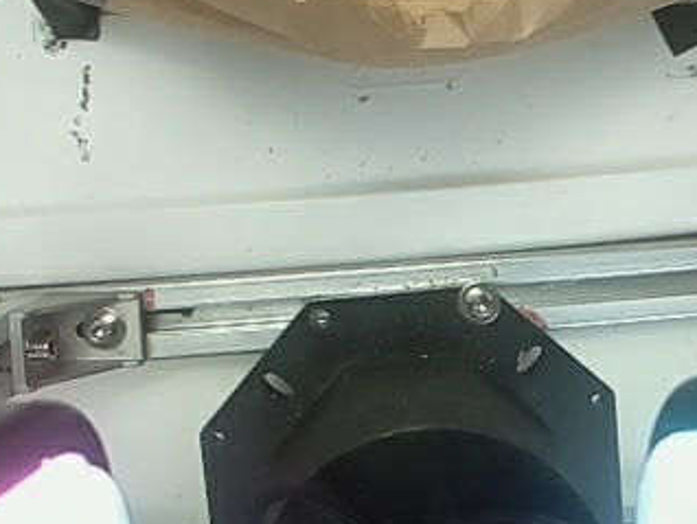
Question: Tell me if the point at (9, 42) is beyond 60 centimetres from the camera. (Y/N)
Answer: N

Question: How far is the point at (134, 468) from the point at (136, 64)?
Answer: About 15.5 centimetres

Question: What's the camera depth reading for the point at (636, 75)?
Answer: About 26.8 centimetres

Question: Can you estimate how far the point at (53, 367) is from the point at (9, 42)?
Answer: About 12.3 centimetres

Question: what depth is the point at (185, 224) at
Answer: About 27.2 centimetres

